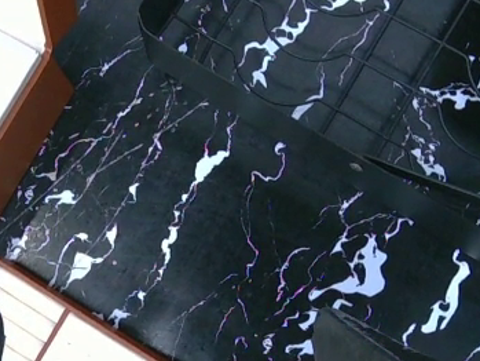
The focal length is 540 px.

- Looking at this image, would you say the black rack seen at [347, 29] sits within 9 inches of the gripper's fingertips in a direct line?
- no
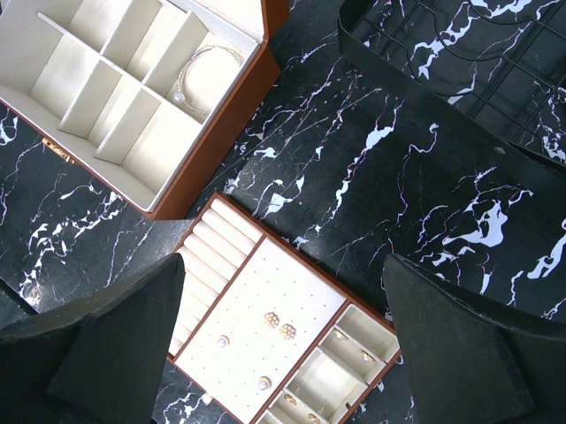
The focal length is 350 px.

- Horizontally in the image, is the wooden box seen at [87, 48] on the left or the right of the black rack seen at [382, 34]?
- left
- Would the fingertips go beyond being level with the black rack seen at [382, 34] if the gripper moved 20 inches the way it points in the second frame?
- yes
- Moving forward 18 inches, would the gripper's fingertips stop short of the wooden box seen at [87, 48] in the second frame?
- no
